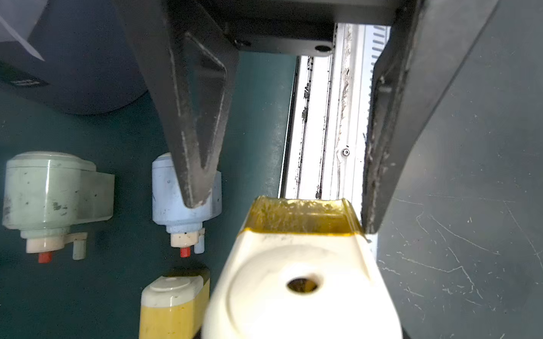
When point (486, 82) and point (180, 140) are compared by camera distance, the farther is point (486, 82).
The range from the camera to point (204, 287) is 287 mm.
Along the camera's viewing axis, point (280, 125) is 343 mm out.
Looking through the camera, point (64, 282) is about 316 mm away.
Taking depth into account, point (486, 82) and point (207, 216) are 427 mm apart.
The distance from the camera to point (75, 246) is 297 mm.
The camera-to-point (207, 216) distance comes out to 258 mm.
